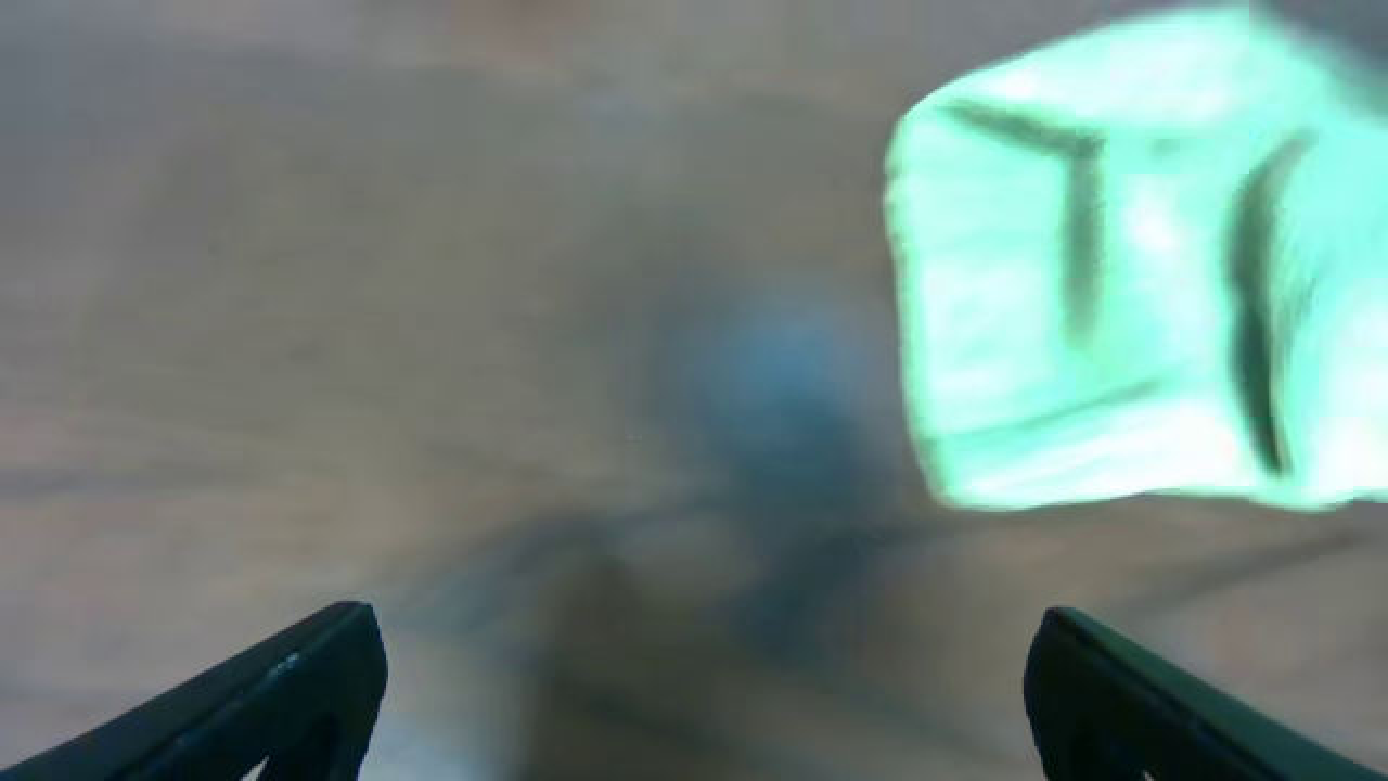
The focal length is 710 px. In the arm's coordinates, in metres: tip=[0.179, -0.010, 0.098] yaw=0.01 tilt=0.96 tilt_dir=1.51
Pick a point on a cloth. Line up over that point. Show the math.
Cloth: at (1139, 174)
Where the gripper would land: (652, 708)
Error right in the image ~ 0.198 m
Error up in the image ~ 0.209 m
Image right, in the arm's axes = (cos(yaw), sin(yaw)) = (cos(0.01), sin(0.01)) = (1.000, 0.010)
Image up, in the arm's axes = (-sin(yaw), cos(yaw)) = (-0.010, 1.000)
Move = error right * image right + error up * image up = 0.198 * (1.000, 0.010) + 0.209 * (-0.010, 1.000) = (0.196, 0.211) m
New position = tip + move = (0.179, -0.010) + (0.196, 0.211) = (0.375, 0.201) m
Distance to move = sqrt(0.196**2 + 0.211**2) = 0.288 m
Lined up to begin with (within 0.02 m)? 0.288 >= 0.02, so no
